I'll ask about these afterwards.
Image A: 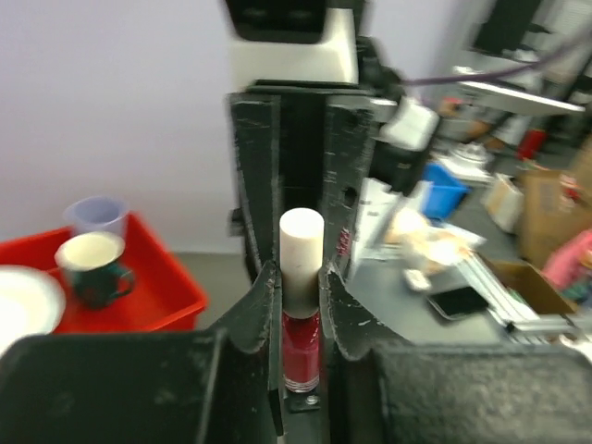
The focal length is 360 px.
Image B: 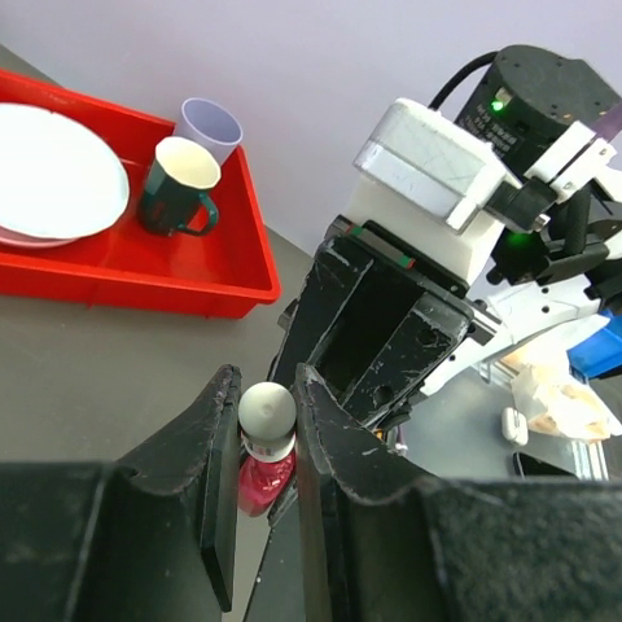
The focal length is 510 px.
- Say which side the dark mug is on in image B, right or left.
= left
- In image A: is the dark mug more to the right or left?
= left
